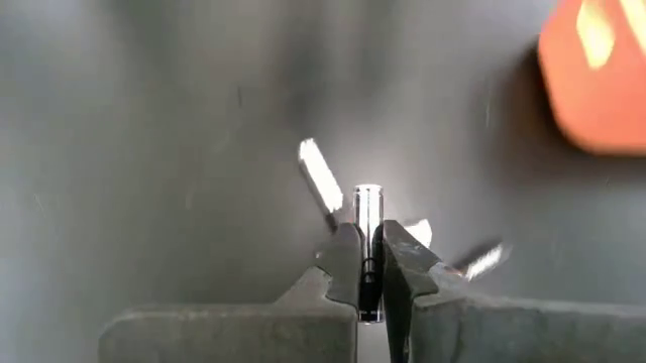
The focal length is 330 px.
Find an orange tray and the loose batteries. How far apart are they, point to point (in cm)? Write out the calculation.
Orange tray: at (598, 82), depth ≈ 15.6 cm
Loose batteries: at (322, 173), depth ≈ 15.3 cm
Gap across the image ≈ 13.9 cm
Depth gap = 15.6 - 15.3 = 0.3 cm
Total distance = √(gap across the image² + depth gap²) = √(13.9² + 0.3²) = 13.9 cm
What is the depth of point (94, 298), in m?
0.128
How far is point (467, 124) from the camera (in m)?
0.178
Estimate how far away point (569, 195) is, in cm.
17.1
